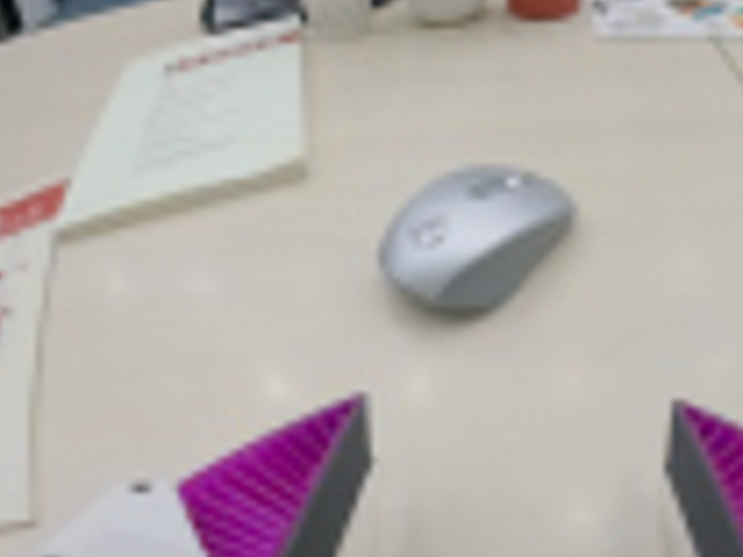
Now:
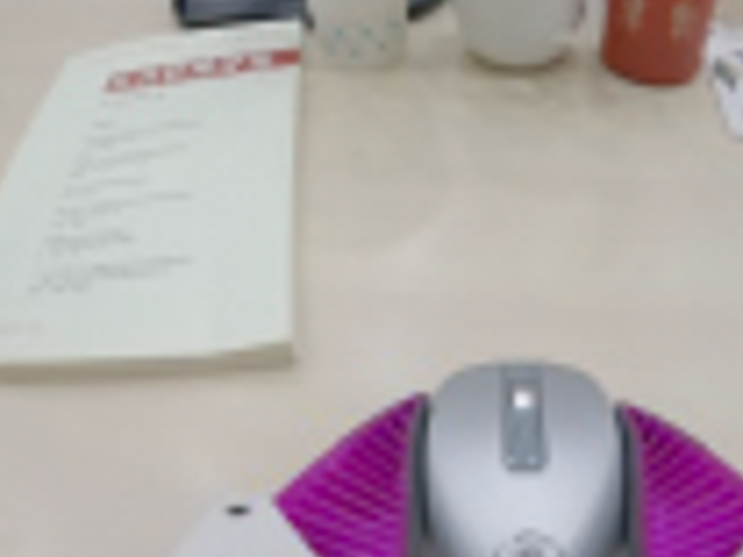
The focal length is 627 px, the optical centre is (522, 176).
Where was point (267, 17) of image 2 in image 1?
[273, 17]
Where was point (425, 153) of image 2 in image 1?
[387, 74]
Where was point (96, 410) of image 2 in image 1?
[179, 224]
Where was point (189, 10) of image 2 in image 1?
[214, 21]
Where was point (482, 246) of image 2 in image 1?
[423, 111]
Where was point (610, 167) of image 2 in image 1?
[509, 65]
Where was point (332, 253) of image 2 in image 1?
[330, 127]
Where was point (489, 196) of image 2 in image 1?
[428, 88]
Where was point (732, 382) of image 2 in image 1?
[581, 156]
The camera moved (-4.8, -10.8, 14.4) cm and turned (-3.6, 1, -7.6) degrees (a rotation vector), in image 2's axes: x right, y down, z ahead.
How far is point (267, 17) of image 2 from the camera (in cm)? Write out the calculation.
Same point in image 1: (273, 17)
Lens distortion: too large to triangulate
Depth by eye: about 39.3 cm
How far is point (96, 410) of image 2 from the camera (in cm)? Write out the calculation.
Same point in image 1: (179, 224)
Lens distortion: too large to triangulate
Depth by eye: about 18.1 cm
